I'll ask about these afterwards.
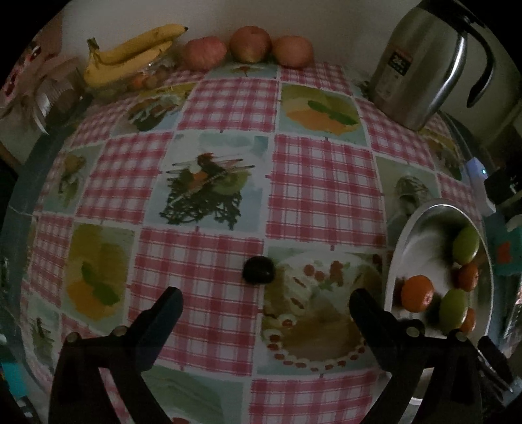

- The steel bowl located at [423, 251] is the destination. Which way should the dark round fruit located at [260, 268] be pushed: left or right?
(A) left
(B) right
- (B) right
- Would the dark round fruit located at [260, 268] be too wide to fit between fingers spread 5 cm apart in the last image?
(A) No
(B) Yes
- (A) No
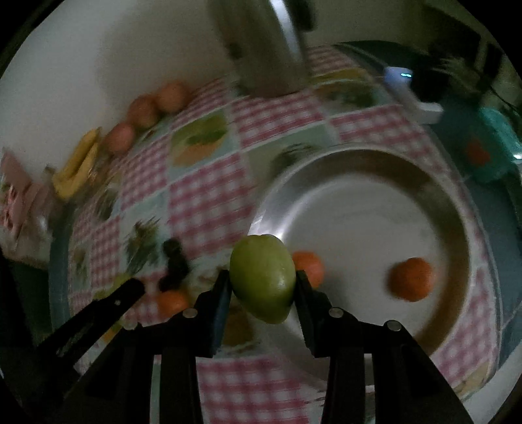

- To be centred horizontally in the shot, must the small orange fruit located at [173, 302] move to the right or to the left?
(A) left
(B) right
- (B) right
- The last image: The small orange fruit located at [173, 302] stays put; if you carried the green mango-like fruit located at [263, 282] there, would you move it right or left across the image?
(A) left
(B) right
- (A) left
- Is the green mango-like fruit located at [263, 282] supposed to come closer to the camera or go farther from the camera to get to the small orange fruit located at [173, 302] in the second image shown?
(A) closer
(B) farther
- (B) farther
